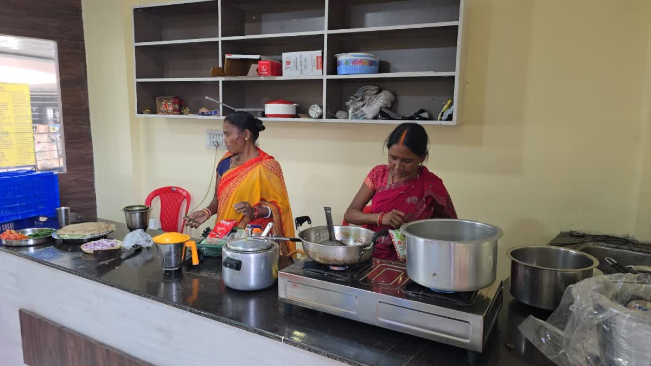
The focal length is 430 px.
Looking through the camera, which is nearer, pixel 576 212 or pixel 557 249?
pixel 557 249

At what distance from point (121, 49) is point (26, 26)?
594 millimetres

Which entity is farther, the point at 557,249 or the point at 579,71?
the point at 579,71

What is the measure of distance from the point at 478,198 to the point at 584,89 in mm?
765

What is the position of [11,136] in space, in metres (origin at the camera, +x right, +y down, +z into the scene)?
(-2.13, -0.31, 2.93)

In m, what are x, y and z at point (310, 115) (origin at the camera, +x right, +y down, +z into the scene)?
(-0.09, -0.41, 2.63)

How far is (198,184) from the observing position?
3.36 meters

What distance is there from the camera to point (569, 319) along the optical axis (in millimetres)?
1015

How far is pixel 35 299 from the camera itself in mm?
1847

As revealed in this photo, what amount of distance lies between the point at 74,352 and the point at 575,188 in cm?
244

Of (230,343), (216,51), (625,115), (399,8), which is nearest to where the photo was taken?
(230,343)

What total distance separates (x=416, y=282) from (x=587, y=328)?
382 mm

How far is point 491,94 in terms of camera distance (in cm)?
236

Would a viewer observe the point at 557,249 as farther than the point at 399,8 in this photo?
No

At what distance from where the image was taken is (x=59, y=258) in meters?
1.79

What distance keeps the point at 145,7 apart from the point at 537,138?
106 inches

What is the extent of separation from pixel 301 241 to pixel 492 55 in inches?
65.2

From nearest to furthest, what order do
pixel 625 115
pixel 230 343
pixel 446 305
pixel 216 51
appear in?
pixel 446 305
pixel 230 343
pixel 625 115
pixel 216 51

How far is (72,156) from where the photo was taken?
3.26 metres

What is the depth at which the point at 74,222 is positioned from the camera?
236 cm

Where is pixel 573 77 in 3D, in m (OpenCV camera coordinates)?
(1.26, -0.54, 2.20)

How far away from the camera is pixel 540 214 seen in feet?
7.67

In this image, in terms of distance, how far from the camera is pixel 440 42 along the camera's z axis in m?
2.44
